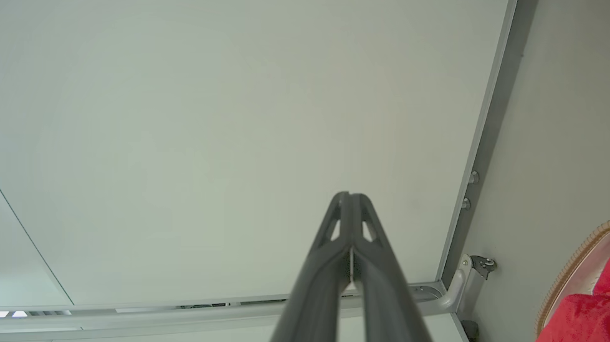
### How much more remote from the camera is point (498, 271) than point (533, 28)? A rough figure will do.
~14 centimeters

